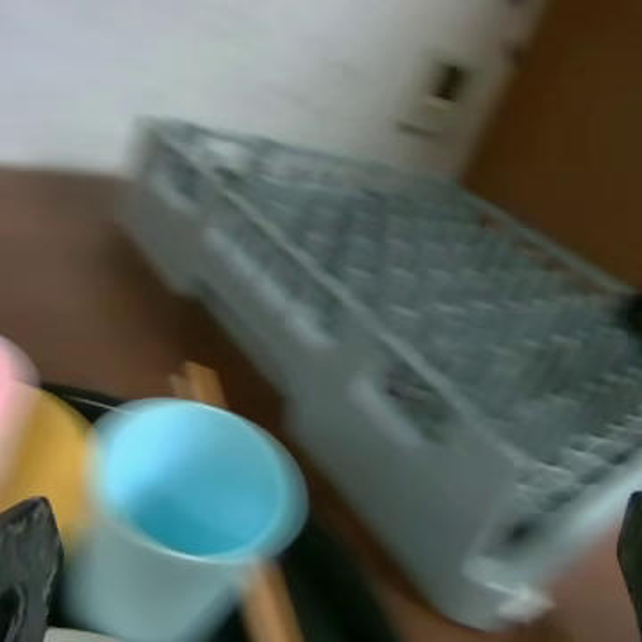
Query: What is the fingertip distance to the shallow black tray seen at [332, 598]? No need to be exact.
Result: That's about 223 millimetres.
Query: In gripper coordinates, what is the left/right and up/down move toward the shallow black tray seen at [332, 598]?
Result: Move the gripper 5 millimetres to the left and 181 millimetres down.
